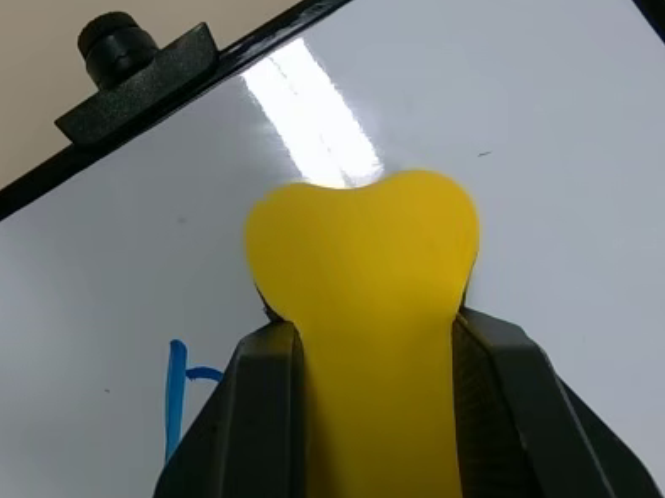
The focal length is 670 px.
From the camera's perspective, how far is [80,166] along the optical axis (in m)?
0.119

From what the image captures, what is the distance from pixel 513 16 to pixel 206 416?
0.287 feet

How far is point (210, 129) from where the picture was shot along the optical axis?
11.9 centimetres

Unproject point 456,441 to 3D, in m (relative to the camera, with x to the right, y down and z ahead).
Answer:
(0.018, 0.028, 0.095)

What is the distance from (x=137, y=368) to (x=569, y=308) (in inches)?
2.93

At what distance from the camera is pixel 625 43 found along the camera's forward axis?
11.9 centimetres

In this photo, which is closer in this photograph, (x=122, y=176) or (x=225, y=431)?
(x=225, y=431)

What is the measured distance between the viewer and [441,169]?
11.6cm

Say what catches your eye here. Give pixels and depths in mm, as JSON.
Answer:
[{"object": "yellow eraser", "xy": [367, 380], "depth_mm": 96}, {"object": "side knob", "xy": [125, 41], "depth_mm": 107}]

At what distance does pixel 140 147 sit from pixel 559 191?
0.241ft

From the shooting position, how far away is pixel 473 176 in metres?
0.116

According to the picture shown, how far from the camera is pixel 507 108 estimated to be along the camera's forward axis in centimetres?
11.7

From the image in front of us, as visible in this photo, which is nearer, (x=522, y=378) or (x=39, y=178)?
(x=522, y=378)

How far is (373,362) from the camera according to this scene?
9.6cm

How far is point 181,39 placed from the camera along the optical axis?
0.110 m

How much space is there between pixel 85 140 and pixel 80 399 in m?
0.045

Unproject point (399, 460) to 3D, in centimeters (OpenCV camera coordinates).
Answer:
(0.9, 3.0, 9.4)
